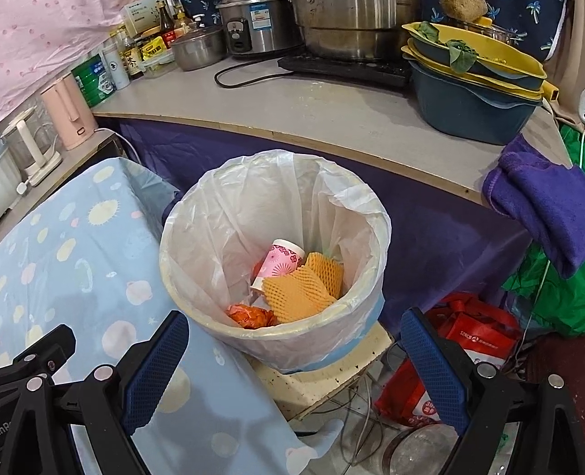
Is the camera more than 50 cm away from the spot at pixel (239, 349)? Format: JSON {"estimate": false}
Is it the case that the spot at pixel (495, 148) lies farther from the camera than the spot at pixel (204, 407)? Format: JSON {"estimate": true}
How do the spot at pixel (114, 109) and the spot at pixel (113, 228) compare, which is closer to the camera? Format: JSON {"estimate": "spot at pixel (113, 228)"}
